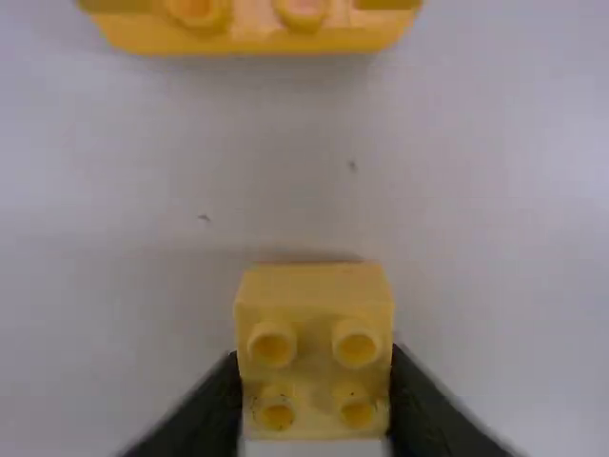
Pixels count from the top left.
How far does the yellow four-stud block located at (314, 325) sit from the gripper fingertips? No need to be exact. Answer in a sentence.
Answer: Right now, the yellow four-stud block located at (314, 325) is 0.03 m from the gripper tips.
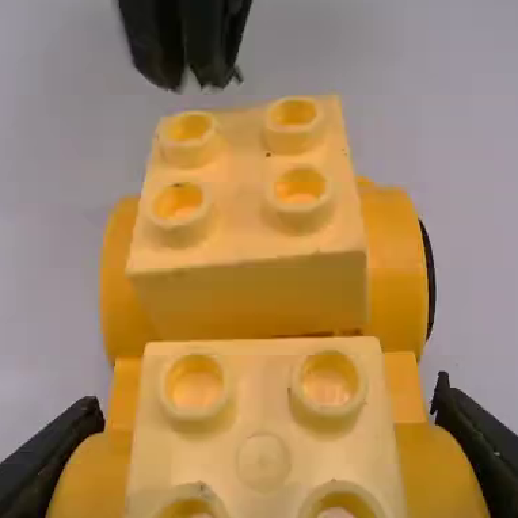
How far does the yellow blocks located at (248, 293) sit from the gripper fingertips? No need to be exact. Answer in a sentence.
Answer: Right now, the yellow blocks located at (248, 293) is 0.04 m from the gripper tips.
